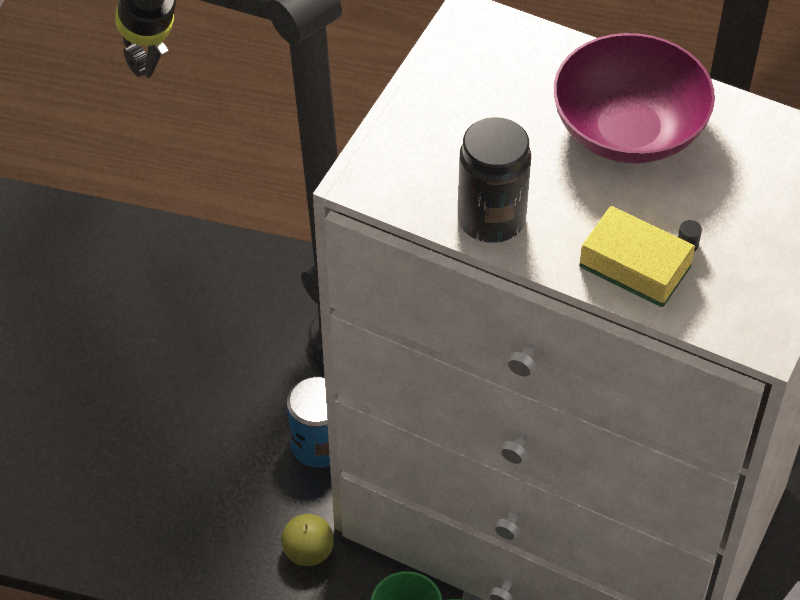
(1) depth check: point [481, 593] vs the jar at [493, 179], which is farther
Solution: point [481, 593]
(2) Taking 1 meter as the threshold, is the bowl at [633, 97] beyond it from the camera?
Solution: Yes
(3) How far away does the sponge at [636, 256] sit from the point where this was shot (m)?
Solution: I'd say 1.74 meters.
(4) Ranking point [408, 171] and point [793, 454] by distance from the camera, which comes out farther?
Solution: Point [793, 454].
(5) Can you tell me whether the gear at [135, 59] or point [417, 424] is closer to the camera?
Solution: Pretty sure it's point [417, 424].
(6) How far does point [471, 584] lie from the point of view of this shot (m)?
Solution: Estimated at 2.28 meters.
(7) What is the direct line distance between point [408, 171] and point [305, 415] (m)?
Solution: That's roughly 0.58 meters.
